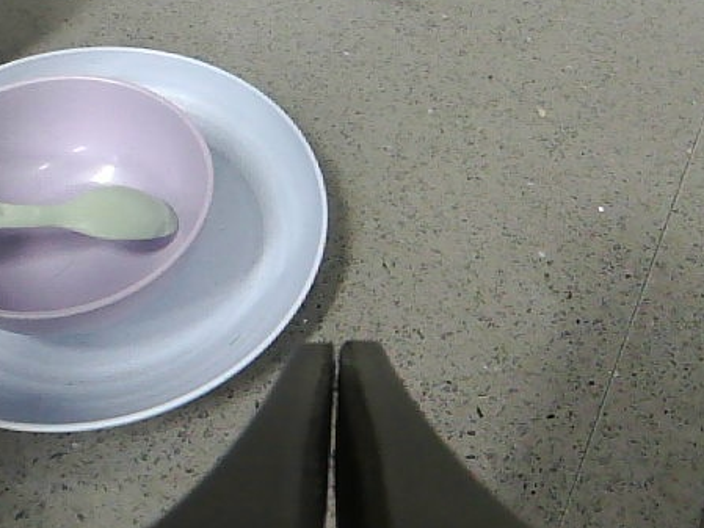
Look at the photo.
### What's the range from the camera to the point at (243,298)? Tell me briefly.
In camera coordinates, the point at (243,298) has a depth of 14.4 in.

### how about the point at (497,223), is it farther than 40 in from the camera
No

### Is the point at (256,163) less than 10 in out from the lens?
No

### Can you measure the point at (113,331) to the point at (240,38)? Tell me briefly.
The distance of the point at (113,331) from the point at (240,38) is about 8.5 in.

